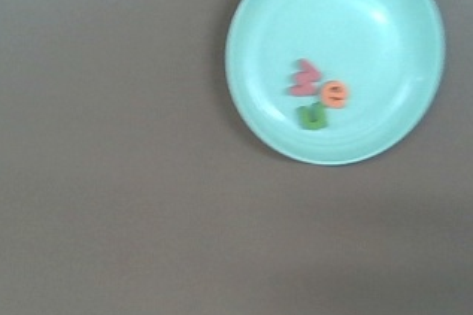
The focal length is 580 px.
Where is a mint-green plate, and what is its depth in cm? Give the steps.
Location: (342, 8)
Edge pixels: (226, 54), (443, 54)
Size in the image = 443 - 226 = 217 px
Real size ≈ 20.1 cm
Distance from the camera = focal length · real size / size in the image = 580 · 20.1 / 217 = 53.7 cm
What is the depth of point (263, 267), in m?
0.609
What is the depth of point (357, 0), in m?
0.534
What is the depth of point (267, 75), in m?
0.549
